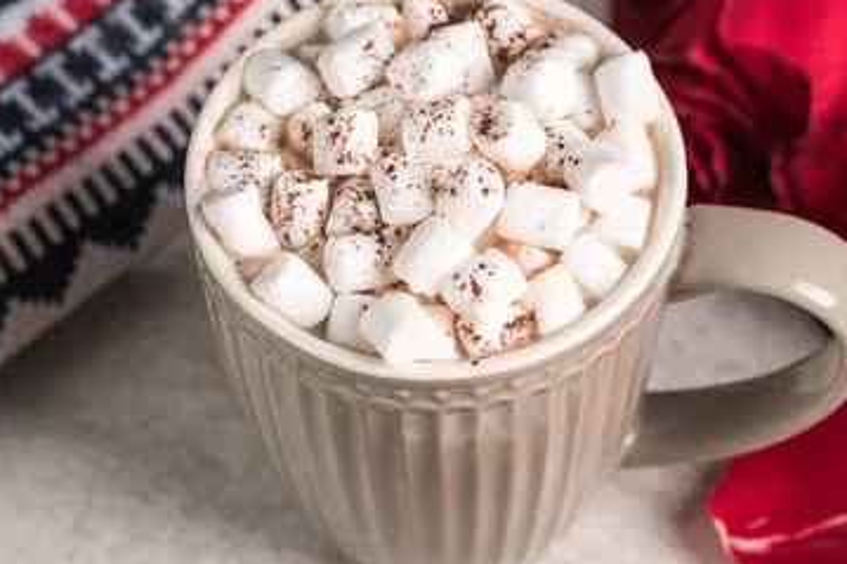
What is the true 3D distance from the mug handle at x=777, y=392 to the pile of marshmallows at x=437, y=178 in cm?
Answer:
about 9.0 centimeters
